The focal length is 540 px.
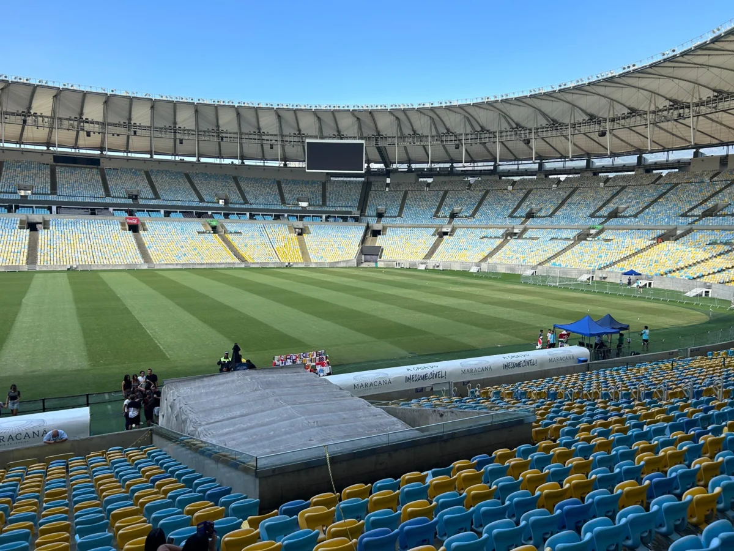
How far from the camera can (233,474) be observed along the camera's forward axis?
7930mm

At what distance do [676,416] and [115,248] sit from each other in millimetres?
61894

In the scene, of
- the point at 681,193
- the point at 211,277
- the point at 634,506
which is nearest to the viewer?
the point at 634,506

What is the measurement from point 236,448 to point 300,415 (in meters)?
1.52

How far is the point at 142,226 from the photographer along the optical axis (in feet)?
224

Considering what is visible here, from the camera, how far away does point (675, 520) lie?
17.7 feet

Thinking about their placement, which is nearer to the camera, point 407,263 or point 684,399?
point 684,399

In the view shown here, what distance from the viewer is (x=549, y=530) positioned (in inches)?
208

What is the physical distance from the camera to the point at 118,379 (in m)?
18.5

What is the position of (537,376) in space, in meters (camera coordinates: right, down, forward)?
(5.96, 3.54, 18.89)

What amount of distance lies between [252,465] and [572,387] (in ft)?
36.1

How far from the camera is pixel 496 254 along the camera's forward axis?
65125 mm

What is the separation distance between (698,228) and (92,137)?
72.2 metres

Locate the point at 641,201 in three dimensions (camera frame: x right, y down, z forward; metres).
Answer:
(32.49, -8.78, 63.75)

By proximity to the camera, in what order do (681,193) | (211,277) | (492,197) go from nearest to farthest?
1. (211,277)
2. (681,193)
3. (492,197)

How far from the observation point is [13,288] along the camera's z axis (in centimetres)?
4025

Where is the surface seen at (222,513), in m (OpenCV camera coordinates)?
(-1.66, 2.75, 6.23)

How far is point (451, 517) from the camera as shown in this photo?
544 centimetres

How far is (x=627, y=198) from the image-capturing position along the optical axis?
6562 centimetres

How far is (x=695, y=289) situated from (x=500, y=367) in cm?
3051

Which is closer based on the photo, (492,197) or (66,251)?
(66,251)

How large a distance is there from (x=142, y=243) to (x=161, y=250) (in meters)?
2.81
